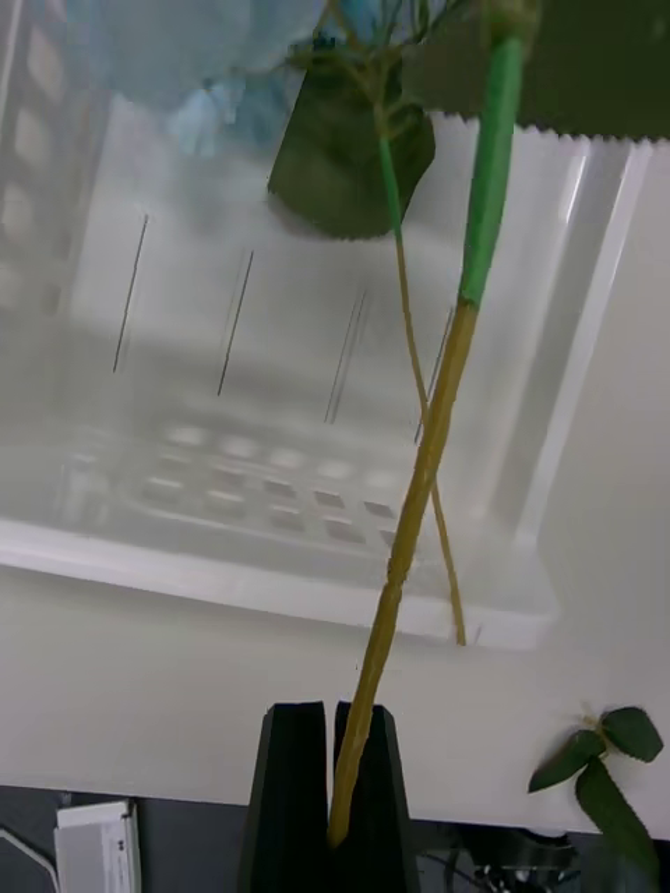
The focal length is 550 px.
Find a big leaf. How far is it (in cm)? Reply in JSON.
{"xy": [596, 791], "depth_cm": 34.1}
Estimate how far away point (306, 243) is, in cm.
27.0
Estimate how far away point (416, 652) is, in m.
0.330
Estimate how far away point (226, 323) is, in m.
0.269
